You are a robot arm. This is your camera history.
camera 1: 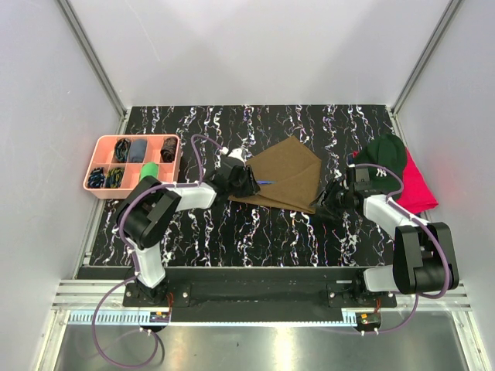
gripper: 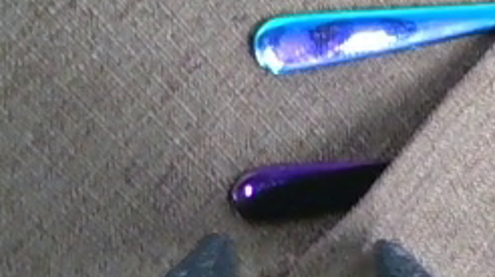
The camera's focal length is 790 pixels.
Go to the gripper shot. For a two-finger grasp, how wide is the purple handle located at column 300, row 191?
12mm
